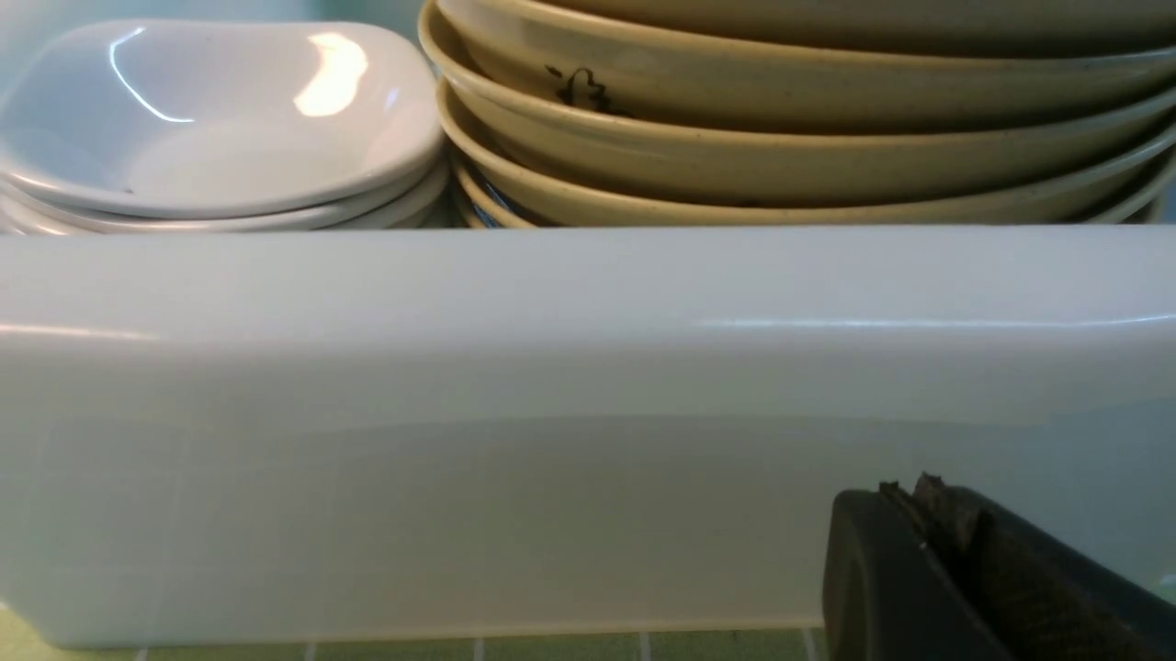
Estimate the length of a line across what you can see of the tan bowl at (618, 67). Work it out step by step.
True span ≈ 15.0 cm
Opposite edges: (470, 52), (1130, 101)
Span in the image = √((1130 − 470)² + (101 − 52)²) = 662 px
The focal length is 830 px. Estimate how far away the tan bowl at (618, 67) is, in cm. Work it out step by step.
Depth = focal length × true span / span in the image = 830 × 15.0 / 662 = 18.8 cm
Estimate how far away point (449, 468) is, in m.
0.154
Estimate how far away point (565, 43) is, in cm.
17.7
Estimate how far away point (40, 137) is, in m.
0.246
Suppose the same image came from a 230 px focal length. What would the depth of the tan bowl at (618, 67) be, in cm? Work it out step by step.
Depth = focal length × true span / span in the image = 230 × 15.0 / 662 = 5.2 cm
